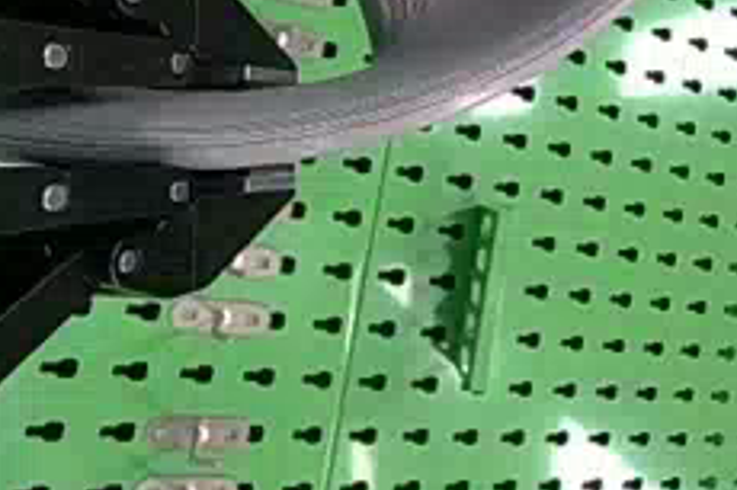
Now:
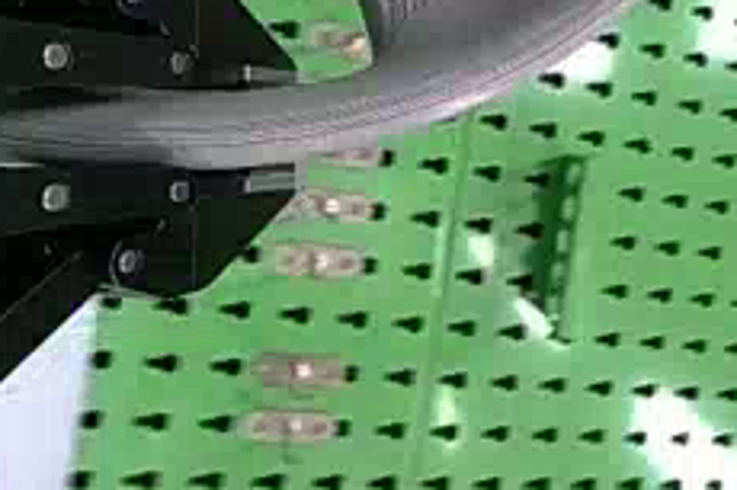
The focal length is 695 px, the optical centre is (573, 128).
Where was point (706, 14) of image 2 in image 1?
[619, 68]
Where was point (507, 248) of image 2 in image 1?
[420, 299]
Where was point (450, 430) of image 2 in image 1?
[359, 488]
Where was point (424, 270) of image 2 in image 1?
[335, 324]
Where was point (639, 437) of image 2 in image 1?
[553, 485]
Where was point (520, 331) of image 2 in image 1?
[432, 383]
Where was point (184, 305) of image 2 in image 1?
[74, 368]
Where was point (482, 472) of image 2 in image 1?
out of view
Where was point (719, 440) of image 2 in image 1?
[631, 485]
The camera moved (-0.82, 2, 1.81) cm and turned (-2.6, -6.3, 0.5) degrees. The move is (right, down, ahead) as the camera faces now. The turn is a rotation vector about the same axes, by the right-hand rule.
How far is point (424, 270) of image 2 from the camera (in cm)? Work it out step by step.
Match in image 1: (335, 324)
Lens distortion: small
Without the rotation = (335, 324) rotated by (2.6, 6.3, -0.5) degrees = (421, 287)
Shift in y = 287 - 270 = 17 px
Pixels from centre = 287 - 128 = 159 px
Depth = (focal length × move down - pixels from centre × move ahead) / shift = (695 × 2 - 159 × 1.81) / 17 = (1390 - 287.79) / 17 = 1102.21 / 17 = 64.8 cm
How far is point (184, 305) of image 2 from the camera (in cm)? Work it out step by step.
Match in image 1: (74, 368)
Lens distortion: too large to triangulate
Depth ≈ 59.2 cm
